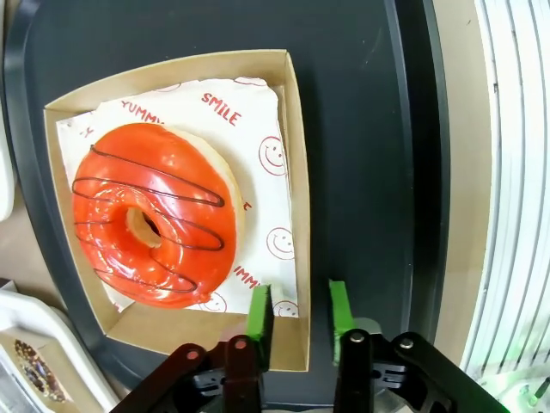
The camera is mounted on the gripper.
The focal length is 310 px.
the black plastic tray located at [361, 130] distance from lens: 13.6cm
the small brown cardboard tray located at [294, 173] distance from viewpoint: 13.5cm
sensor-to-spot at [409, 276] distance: 15.4cm
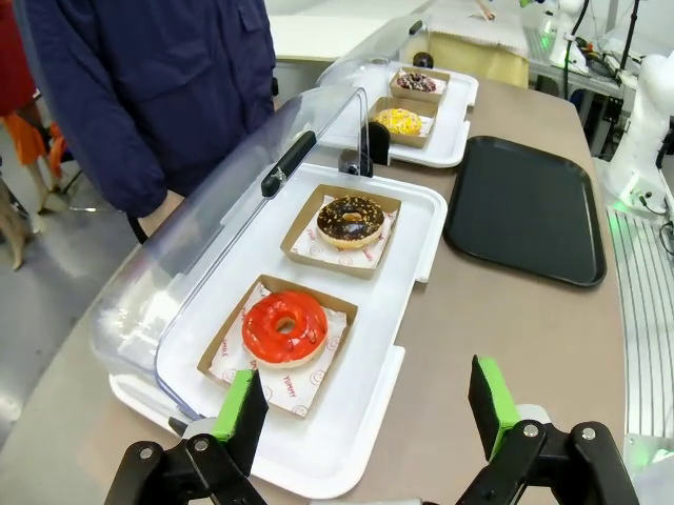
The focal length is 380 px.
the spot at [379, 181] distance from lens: 60.0cm
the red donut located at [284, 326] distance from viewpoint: 42.9cm
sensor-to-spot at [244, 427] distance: 11.0cm
